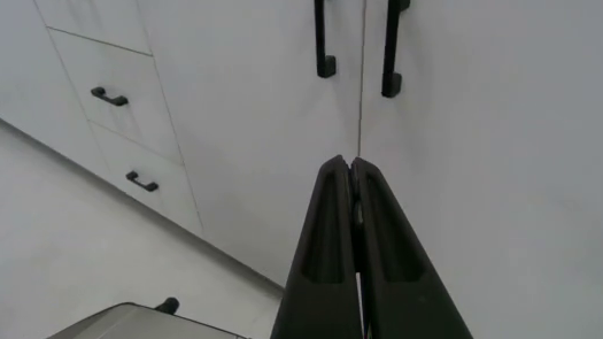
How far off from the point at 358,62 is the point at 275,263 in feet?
1.550

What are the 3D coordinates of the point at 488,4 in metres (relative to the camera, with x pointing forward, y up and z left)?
(0.304, 0.136, -0.155)

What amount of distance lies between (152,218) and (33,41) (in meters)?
0.505

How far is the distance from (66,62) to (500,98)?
89.0 centimetres

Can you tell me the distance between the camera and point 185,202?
2.805 feet

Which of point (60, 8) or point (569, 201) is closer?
point (569, 201)

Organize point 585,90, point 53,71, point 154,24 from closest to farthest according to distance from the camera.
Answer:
point 585,90 → point 154,24 → point 53,71

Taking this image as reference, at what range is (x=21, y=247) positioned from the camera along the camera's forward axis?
3.508 feet

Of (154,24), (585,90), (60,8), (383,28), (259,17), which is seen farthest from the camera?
(60,8)

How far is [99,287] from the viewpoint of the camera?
0.932 metres

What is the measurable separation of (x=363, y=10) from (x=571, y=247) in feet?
1.048

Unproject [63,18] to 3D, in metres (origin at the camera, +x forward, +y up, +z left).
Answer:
(0.764, 0.292, 0.460)

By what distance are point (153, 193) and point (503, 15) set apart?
853 mm

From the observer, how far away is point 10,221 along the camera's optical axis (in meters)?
1.152

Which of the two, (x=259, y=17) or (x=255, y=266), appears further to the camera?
(x=255, y=266)

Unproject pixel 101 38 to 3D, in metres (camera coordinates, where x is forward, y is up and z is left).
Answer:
(0.711, 0.238, 0.362)

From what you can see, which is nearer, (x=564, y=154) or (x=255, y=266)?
(x=564, y=154)

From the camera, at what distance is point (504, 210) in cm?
38.9

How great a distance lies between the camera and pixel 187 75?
0.600 m

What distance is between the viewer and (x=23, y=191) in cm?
124.2

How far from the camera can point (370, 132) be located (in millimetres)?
443

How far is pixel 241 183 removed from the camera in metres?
0.665

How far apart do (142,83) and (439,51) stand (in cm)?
54.7
